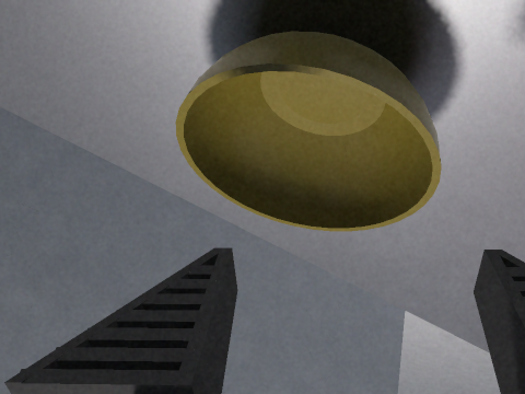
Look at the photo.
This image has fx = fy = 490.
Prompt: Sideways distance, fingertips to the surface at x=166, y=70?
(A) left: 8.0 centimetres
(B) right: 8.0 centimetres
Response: (A)

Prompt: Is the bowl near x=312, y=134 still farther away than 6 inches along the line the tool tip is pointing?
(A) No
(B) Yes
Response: (A)

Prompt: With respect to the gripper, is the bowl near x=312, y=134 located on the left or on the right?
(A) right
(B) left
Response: (B)

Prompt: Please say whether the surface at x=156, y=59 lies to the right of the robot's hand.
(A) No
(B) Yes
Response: (A)

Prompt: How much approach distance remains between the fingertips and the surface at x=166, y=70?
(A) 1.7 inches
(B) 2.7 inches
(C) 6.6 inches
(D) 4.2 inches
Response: (D)

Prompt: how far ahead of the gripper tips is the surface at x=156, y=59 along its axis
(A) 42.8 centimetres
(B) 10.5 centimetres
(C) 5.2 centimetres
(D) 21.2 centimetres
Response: (B)

